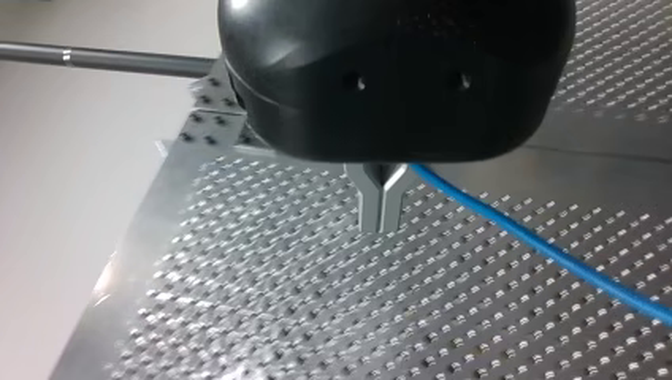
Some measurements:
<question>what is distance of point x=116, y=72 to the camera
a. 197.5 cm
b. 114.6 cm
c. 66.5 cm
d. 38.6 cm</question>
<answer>c. 66.5 cm</answer>
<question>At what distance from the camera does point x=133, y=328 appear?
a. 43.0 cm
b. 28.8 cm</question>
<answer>a. 43.0 cm</answer>
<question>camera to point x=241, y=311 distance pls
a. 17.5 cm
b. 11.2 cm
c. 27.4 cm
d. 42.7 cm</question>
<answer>d. 42.7 cm</answer>
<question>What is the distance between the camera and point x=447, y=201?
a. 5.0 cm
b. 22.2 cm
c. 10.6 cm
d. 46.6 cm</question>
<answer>d. 46.6 cm</answer>
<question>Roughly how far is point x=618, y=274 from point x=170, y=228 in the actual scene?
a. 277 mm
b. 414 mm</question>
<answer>b. 414 mm</answer>
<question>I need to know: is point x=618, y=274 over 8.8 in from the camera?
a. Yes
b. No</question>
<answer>a. Yes</answer>
